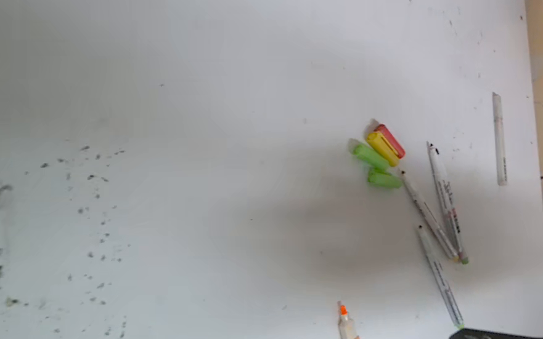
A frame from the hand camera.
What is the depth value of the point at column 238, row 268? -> 11.0in
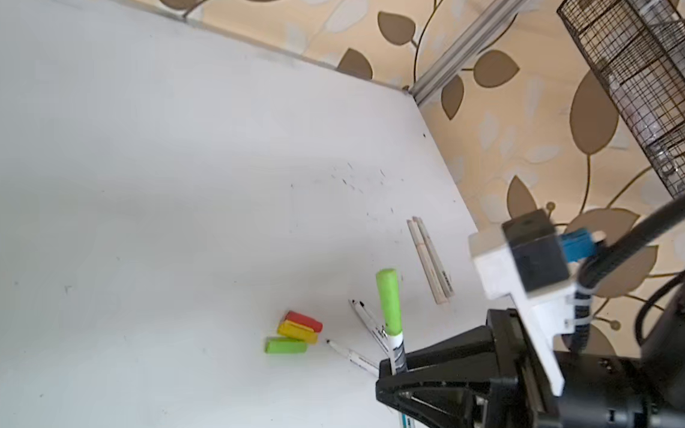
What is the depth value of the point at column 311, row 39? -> 27.6in
